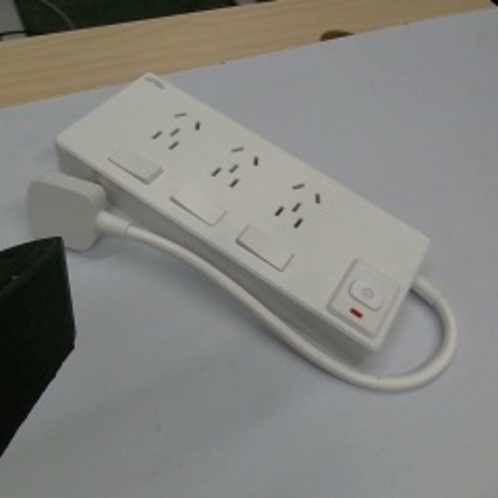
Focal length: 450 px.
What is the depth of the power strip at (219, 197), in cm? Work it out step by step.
True span ~ 21.0 cm
Edges: (85, 116), (399, 306)
Span in pixels = sqrt((399 - 85)**2 + (306 - 116)**2) = 367 px
Distance from the camera = focal length * true span / span in pixels = 450 * 21.0 / 367 = 25.7 cm
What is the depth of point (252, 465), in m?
0.206
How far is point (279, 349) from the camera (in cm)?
23.7
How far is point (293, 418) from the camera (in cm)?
22.0
